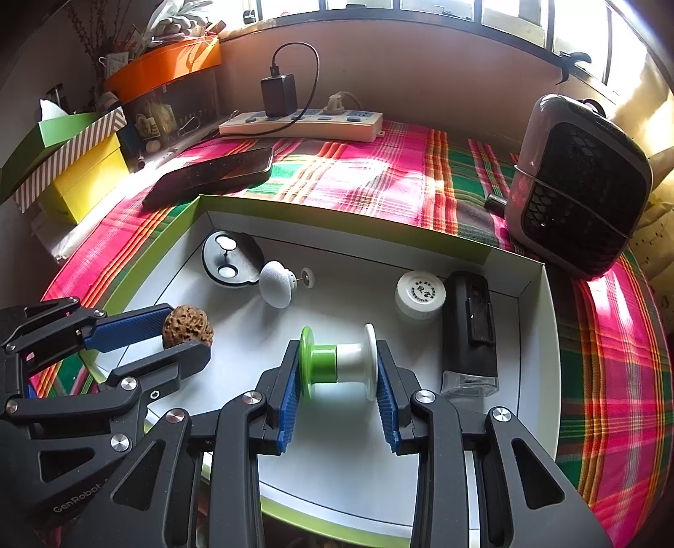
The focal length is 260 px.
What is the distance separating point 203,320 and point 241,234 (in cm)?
6.8

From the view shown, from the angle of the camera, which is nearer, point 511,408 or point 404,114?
point 511,408

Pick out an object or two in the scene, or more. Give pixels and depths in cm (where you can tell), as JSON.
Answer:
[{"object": "small white round cap", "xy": [420, 293], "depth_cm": 12.7}, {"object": "small grey heater", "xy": [577, 186]}, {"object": "white box", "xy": [544, 321], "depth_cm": 10.2}, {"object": "power strip", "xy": [301, 124], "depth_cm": 30.7}, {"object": "nut", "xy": [188, 327], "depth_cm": 11.4}, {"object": "dark phone", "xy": [211, 175], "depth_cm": 24.3}]

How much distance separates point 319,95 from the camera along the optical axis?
1.329ft

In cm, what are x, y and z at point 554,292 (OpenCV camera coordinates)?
(17.0, 0.8, 14.6)

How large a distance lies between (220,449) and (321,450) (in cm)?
6.1

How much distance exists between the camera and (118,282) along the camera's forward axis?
0.171 metres

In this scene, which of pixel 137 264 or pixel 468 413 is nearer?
pixel 468 413

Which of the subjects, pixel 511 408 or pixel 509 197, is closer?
pixel 511 408

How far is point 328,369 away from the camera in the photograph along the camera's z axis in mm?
98

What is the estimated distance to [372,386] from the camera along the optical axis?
0.313 feet

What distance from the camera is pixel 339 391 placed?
117mm

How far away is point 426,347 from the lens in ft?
0.422

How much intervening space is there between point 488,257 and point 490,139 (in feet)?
1.224

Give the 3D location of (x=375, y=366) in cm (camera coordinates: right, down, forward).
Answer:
(1.5, 3.2, 9.4)

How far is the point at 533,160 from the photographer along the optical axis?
126 millimetres

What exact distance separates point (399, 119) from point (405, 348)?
1.420 feet

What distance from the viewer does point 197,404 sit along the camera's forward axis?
11.2 cm
